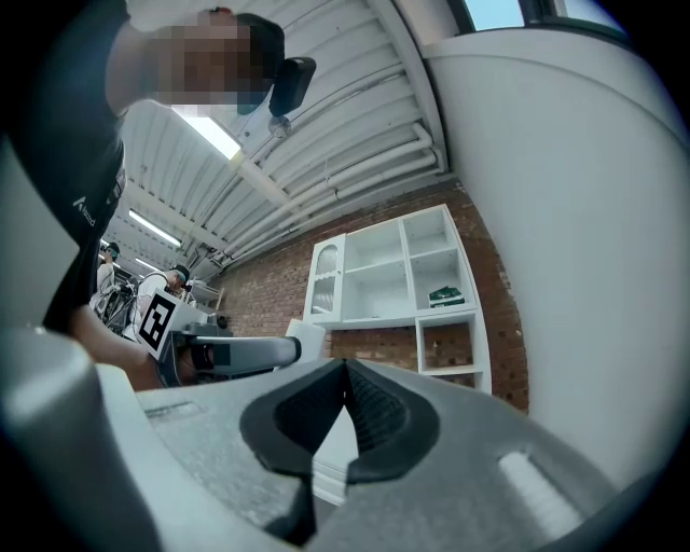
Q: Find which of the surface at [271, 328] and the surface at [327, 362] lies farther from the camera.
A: The surface at [271, 328]
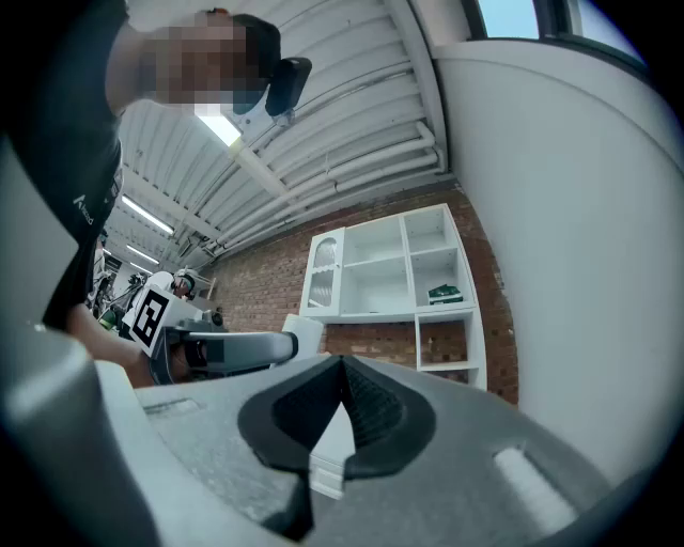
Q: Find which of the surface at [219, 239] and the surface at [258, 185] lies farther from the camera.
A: The surface at [219, 239]
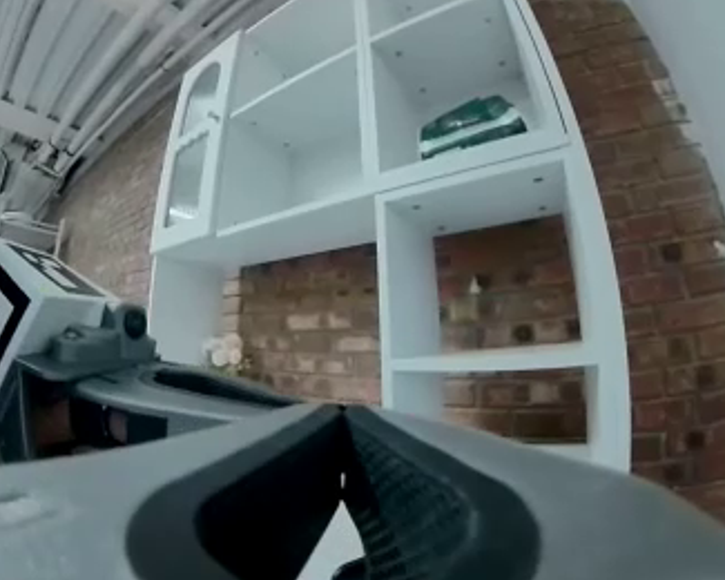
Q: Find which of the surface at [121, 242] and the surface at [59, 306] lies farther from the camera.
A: The surface at [121, 242]
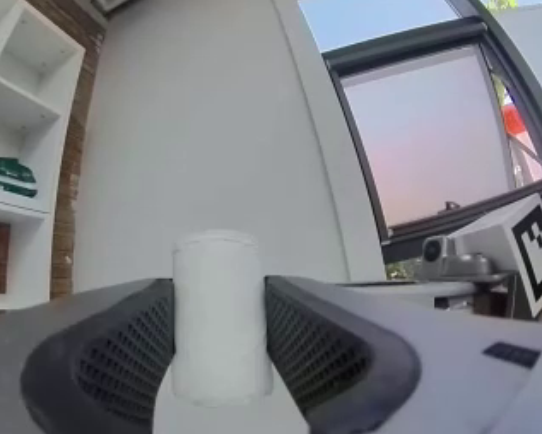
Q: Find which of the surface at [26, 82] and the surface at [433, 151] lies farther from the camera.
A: The surface at [433, 151]
